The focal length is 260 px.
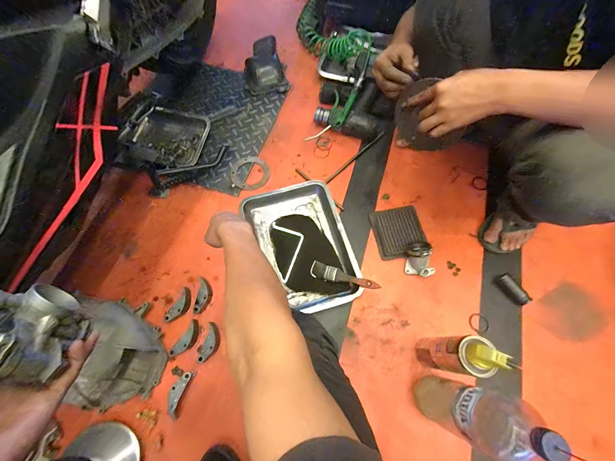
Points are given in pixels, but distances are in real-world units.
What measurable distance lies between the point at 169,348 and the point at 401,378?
0.538m

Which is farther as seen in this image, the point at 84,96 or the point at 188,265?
the point at 188,265

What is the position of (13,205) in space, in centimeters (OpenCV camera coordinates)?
(-41.1, -3.4, 36.5)

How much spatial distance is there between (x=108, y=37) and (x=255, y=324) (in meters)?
0.517

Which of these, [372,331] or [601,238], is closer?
[372,331]

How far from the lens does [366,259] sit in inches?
27.69

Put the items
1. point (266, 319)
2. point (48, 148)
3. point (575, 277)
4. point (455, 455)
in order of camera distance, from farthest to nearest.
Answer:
1. point (575, 277)
2. point (455, 455)
3. point (48, 148)
4. point (266, 319)

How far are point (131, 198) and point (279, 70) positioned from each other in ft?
2.241

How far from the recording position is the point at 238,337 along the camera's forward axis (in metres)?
0.234

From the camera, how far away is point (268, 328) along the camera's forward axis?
0.213 m

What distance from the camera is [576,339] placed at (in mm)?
629

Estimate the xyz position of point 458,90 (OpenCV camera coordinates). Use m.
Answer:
(0.244, -0.226, 0.421)

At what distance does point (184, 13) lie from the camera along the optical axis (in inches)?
30.42

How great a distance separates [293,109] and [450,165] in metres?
0.557

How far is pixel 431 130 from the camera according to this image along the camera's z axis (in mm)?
465

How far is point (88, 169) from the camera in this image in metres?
0.452

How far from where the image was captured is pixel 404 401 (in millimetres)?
571

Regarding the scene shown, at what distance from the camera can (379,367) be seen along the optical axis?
1.973 feet

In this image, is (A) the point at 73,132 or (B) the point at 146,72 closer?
(A) the point at 73,132

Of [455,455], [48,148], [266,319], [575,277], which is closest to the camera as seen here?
[266,319]

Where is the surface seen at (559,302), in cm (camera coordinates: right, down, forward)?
(65.3, 18.8, 67.7)

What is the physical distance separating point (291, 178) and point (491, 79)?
53.0 centimetres

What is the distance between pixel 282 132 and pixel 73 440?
0.935 metres
